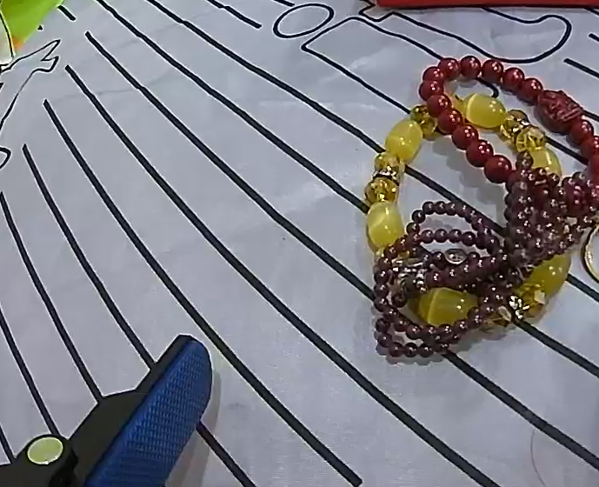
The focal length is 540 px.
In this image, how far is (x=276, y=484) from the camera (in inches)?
4.47

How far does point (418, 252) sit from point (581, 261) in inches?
1.69

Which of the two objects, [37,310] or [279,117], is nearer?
[37,310]

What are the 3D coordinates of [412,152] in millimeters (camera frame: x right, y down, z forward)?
(33, -27, 153)

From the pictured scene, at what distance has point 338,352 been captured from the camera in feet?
0.419

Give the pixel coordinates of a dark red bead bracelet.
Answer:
[483,130]

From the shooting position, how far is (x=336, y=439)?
0.380ft

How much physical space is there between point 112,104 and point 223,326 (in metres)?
0.116

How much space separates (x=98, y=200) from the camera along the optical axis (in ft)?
0.582

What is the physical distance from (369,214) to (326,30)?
0.308 ft

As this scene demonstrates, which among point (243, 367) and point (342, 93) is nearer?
point (243, 367)

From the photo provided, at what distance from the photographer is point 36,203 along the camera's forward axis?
0.607 ft

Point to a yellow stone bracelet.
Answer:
(388, 191)

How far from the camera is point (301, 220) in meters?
0.153

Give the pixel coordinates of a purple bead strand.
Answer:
(457, 278)

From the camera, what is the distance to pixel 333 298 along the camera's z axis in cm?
13.7

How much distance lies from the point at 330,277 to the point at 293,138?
5.4cm

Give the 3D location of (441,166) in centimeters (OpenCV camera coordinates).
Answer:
(4.1, -2.2, 15.1)

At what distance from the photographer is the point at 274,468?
11.6 cm
